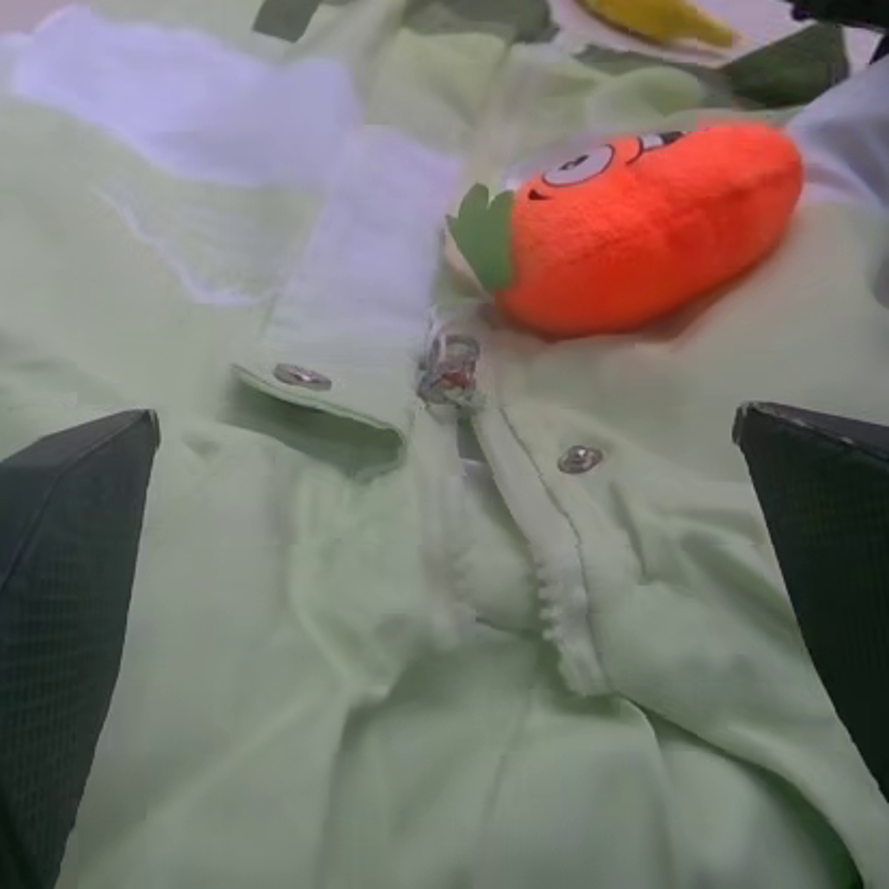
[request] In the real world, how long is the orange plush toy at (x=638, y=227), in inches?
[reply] roughly 3.7 inches
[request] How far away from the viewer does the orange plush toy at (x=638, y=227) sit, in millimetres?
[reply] roughly 211 millimetres
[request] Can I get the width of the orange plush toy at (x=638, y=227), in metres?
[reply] roughly 0.049 metres
